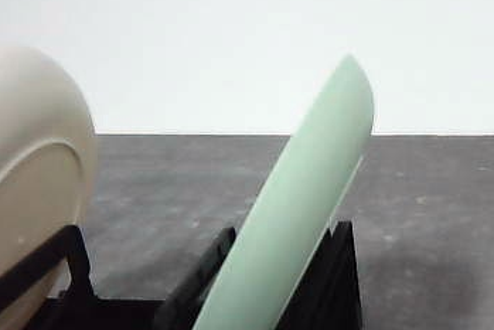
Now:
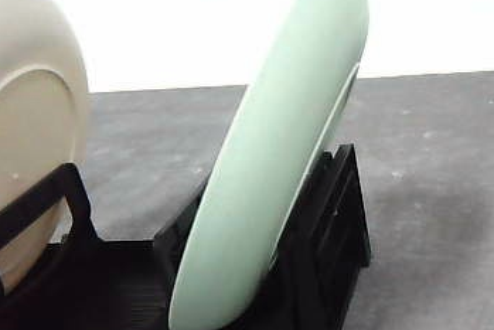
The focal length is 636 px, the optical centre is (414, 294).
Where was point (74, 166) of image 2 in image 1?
[76, 227]
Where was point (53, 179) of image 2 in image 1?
[55, 240]
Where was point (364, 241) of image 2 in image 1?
[356, 311]
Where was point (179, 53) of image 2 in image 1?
[181, 102]
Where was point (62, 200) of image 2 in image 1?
[63, 260]
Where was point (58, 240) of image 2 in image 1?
[56, 295]
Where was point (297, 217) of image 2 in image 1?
[296, 299]
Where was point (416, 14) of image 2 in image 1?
[414, 80]
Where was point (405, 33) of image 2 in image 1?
[403, 96]
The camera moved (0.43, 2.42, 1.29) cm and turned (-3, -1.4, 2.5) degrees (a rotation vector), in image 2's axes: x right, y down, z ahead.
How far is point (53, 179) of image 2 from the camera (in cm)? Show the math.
In image 1: (55, 240)
Lens distortion: small
Without the rotation = (55, 240) rotated by (3, 1.4, -2.5) degrees = (71, 223)
Parallax in y = 223 - 179 = 44 px
Pixels from centre = 223 - 294 = -71 px
Depth = (focal length * move down - pixels from centre * move ahead) / parallax = (636 * 2.42 - (-71) * 1.29) / 44 = (1539.12 - (-91.59)) / 44 = 1630.71 / 44 = 37.1 cm
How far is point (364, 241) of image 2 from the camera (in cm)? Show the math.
In image 1: (356, 311)
Lens distortion: small
Without the rotation = (356, 311) rotated by (3, 1.4, -2.5) degrees = (372, 280)
Parallax in y = 280 - 241 = 39 px
Pixels from centre = 280 - 294 = -14 px
Depth = (focal length * move down - pixels from centre * move ahead) / parallax = (636 * 2.42 - (-14) * 1.29) / 39 = (1539.12 - (-18.06)) / 39 = 1557.18 / 39 = 39.9 cm
